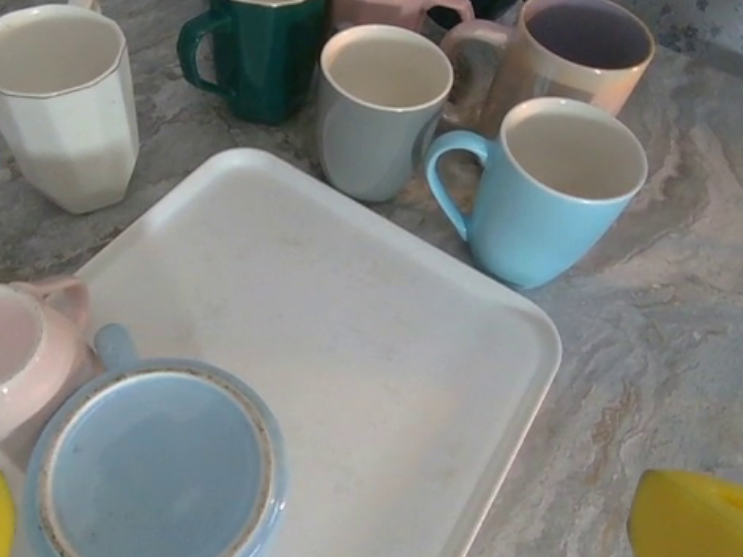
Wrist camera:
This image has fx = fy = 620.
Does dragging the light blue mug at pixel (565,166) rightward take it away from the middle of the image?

yes

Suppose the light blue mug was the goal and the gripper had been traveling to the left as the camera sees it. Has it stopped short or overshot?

overshot

